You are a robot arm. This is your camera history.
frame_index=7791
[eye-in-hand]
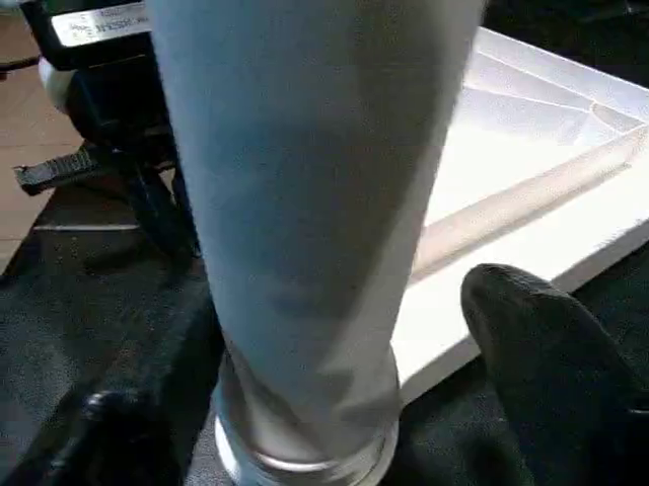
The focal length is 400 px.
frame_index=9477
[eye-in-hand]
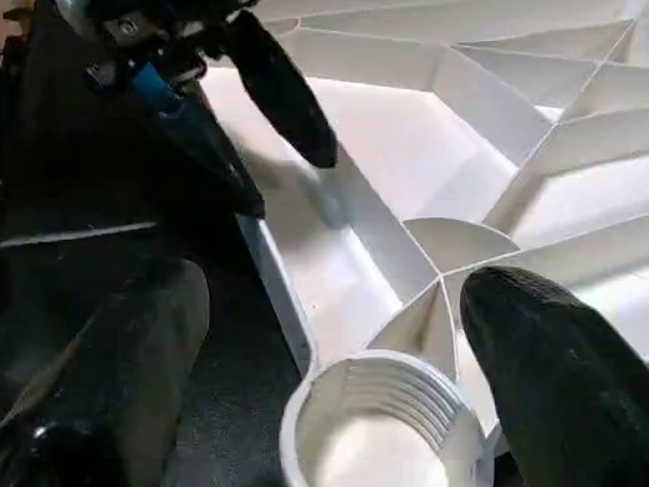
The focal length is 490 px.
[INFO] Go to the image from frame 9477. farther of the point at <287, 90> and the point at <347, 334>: The point at <287, 90>
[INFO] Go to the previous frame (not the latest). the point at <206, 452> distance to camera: 0.161 m
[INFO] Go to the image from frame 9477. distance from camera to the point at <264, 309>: 0.230 m
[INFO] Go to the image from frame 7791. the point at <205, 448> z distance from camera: 0.162 m
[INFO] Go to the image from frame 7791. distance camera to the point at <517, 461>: 0.160 m
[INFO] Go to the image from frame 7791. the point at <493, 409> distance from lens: 0.175 m
